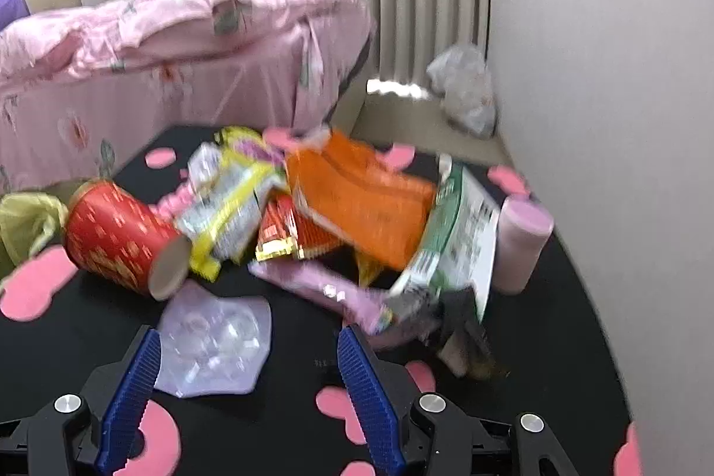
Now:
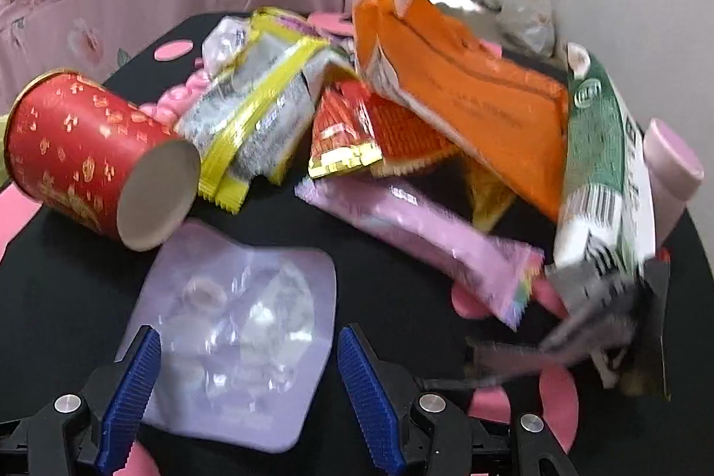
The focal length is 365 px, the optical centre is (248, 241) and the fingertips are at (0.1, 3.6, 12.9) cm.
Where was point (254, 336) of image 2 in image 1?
[225, 345]
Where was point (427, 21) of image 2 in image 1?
[340, 151]
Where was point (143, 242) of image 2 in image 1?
[160, 294]
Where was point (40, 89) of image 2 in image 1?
[93, 194]
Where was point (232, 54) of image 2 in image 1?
[210, 177]
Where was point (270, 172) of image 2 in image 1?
[233, 257]
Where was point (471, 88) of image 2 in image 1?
[362, 200]
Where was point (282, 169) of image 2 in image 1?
[240, 255]
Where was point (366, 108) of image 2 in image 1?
[293, 214]
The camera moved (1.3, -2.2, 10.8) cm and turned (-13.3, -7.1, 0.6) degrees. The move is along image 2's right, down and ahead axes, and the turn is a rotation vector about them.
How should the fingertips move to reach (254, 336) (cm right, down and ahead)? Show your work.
Match in image 1: (225, 345)
Lens distortion: small
Without the rotation = (225, 345) rotated by (13.3, 7.1, -0.6) degrees = (271, 257)
Disparity in y = 257 - 336 = -79 px
Pixels from centre = 257 - 241 = 16 px
Depth = (focal length * move down - pixels from centre * move ahead) / disparity = (365 * (-2.2) - 16 * 10.8) / (-79) = (-803 - 172.8) / (-79) = -975.8 / (-79) = 12.4 cm
Right of the camera = (x - centre x) * depth / focal length = (254 - 248) * 12.4 / 365 = 0.2 cm
Down from the camera = (y - centre y) * depth / focal length = (336 - 241) * 12.4 / 365 = 3.2 cm
Offset = (right, down, depth) - fingertips = (0.2, 3.2, 12.4) - (0.1, 3.6, 12.9) = (0.1, -0.4, -0.5) cm
Would closing now pinch that exact spot? yes
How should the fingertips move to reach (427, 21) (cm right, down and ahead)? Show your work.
Match in image 1: (340, 151)
Lens distortion: too large to triangulate
Depth ~ 15.7 cm
Right of the camera ~ 9.9 cm
Down from the camera ~ -12.3 cm
Offset = (right, down, depth) - fingertips = (9.9, -12.3, 15.7) - (0.1, 3.6, 12.9) = (9.8, -15.9, 2.8) cm
Would closing now pinch that exact spot? no
